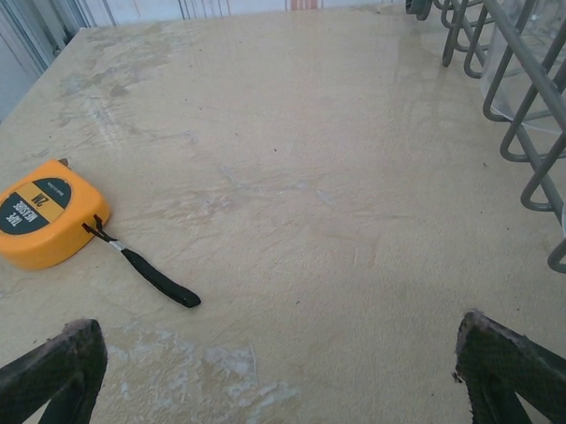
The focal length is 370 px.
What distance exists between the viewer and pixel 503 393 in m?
0.081

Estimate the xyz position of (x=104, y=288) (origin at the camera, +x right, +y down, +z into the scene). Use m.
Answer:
(-0.091, 0.039, 0.183)

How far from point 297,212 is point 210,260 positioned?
0.054 m

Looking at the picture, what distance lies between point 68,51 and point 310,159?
0.298m

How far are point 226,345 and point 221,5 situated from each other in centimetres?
38.7

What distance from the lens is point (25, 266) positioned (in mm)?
189

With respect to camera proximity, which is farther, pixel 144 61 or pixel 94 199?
pixel 144 61

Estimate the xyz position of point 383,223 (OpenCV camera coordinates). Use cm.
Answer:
(5.3, 0.6, 19.5)

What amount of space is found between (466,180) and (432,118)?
0.058m

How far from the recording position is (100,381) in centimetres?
9.2

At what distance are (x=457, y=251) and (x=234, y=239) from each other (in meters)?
0.113

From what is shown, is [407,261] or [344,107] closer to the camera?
[407,261]

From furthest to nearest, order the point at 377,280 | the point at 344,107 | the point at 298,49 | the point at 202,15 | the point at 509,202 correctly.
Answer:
the point at 202,15 → the point at 298,49 → the point at 344,107 → the point at 509,202 → the point at 377,280

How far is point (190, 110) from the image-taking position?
276 mm

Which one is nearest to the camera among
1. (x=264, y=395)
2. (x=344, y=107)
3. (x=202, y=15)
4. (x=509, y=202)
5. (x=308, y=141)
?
(x=264, y=395)

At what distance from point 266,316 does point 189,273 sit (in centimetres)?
4.7

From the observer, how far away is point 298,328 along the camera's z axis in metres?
0.162

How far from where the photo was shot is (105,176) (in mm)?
236

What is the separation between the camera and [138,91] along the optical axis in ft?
0.983

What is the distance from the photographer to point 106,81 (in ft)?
1.031

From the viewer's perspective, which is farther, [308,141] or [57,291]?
[308,141]

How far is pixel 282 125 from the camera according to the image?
255 millimetres

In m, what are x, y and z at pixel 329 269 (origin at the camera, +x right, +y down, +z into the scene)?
(0.023, 0.028, 0.180)
